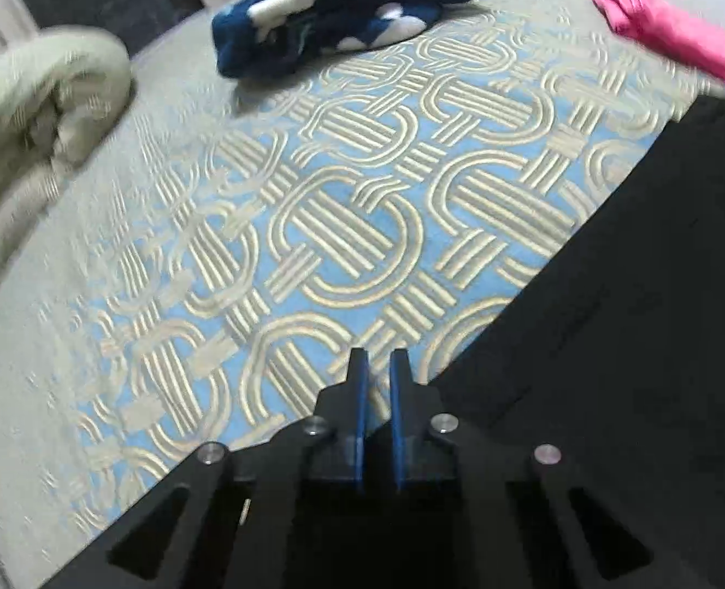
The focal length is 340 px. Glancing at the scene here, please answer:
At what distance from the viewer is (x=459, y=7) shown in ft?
0.904

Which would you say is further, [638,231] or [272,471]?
[638,231]

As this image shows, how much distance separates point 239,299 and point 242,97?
0.787ft

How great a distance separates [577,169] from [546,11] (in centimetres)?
28.7

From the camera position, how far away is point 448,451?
0.075 meters

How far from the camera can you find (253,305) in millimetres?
170

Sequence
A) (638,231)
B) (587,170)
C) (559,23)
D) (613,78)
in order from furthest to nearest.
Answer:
(559,23) → (613,78) → (587,170) → (638,231)

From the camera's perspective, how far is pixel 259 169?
0.219 m

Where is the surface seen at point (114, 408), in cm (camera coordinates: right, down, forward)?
(-16.6, 7.8, 17.0)

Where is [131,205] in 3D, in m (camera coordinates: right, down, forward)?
(-0.230, -0.084, 0.268)

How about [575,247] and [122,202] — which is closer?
[575,247]

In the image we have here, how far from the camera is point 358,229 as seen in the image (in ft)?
0.557

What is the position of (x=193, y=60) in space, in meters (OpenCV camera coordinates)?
(-0.332, -0.439, 0.466)

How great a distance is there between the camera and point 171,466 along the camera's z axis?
0.469 ft

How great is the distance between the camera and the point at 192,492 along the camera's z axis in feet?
0.193

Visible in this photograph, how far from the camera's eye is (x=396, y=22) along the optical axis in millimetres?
243

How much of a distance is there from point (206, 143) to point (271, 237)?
16.3 centimetres

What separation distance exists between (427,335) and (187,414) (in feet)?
0.428

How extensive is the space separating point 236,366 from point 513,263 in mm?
140

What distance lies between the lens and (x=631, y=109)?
0.151 m

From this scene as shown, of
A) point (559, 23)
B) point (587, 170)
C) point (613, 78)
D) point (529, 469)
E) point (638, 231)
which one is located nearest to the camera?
point (529, 469)

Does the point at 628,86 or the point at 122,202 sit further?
the point at 122,202

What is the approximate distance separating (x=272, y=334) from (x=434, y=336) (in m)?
0.077
